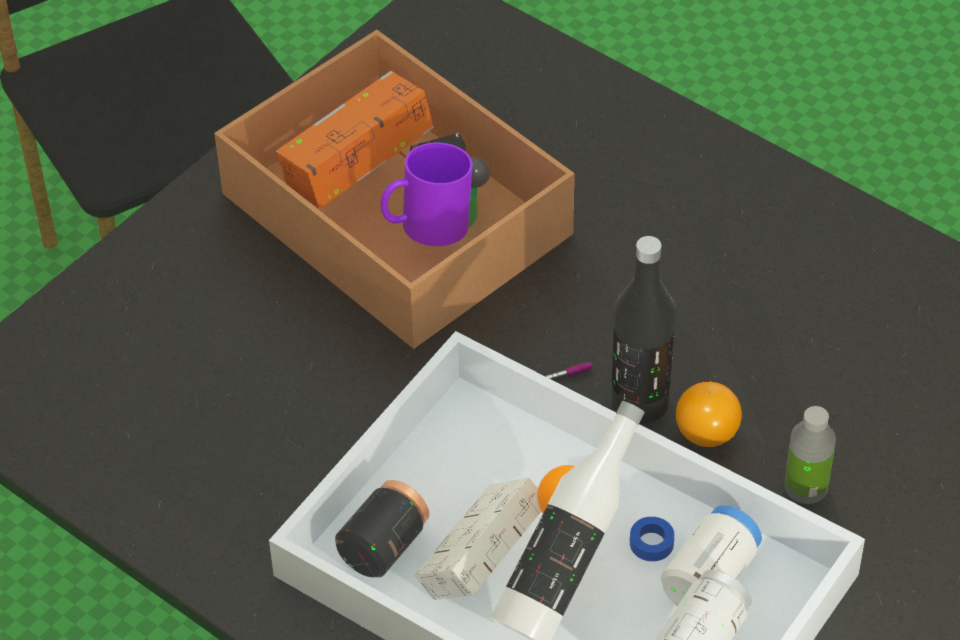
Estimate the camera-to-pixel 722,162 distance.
Approximately 3.48m
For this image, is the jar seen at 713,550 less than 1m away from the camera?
No
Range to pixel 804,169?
Approximately 3.47m
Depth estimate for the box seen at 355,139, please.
Approximately 3.31m
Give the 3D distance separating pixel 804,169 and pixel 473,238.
Approximately 0.49m
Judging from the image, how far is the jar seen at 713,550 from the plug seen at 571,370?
Approximately 0.38m
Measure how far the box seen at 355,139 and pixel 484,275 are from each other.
Approximately 0.26m
